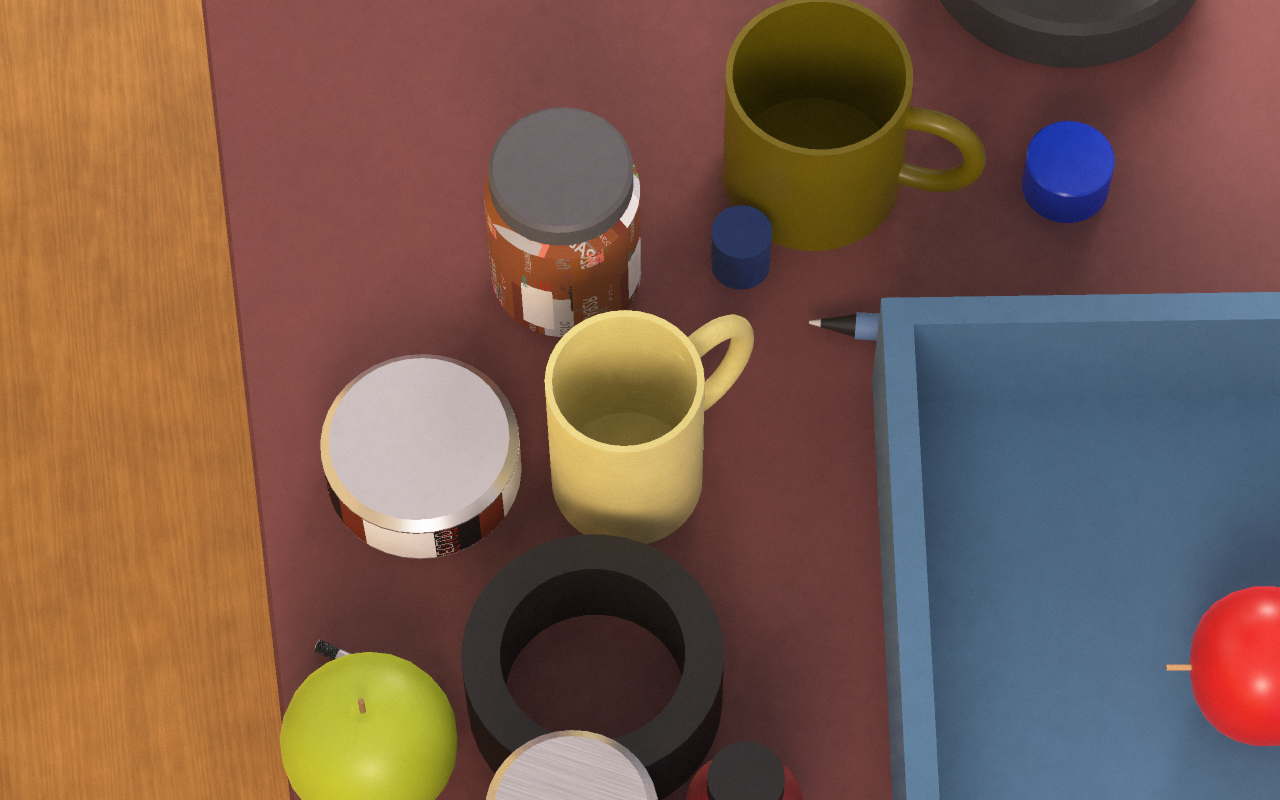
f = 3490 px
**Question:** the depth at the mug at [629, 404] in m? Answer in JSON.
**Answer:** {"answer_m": 1.52}

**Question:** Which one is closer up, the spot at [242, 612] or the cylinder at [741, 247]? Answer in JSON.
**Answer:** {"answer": "cylinder at [741, 247]"}

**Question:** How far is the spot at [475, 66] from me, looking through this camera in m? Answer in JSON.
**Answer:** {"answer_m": 1.61}

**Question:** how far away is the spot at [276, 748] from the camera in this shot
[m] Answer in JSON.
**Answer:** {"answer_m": 2.25}

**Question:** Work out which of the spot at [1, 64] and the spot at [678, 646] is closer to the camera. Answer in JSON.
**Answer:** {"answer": "spot at [678, 646]"}

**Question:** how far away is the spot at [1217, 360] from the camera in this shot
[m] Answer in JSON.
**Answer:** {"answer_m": 1.50}

